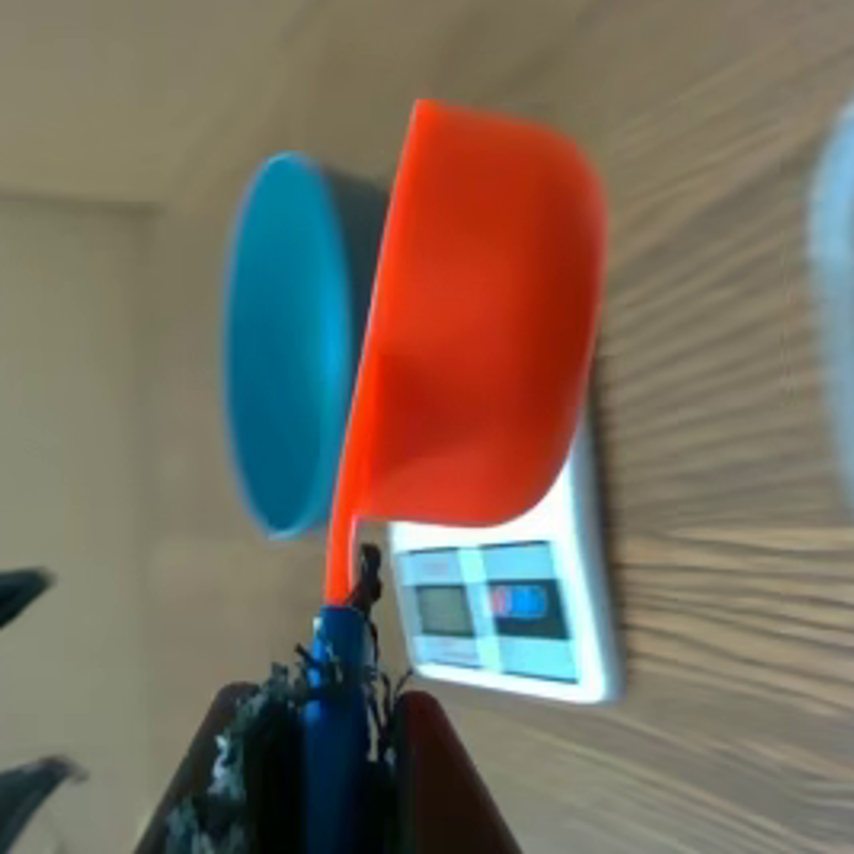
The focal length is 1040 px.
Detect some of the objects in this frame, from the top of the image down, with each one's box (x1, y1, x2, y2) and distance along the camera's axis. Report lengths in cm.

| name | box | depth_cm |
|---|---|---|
| blue bowl | [224, 154, 387, 537] | 51.1 |
| white digital kitchen scale | [390, 416, 617, 704] | 42.3 |

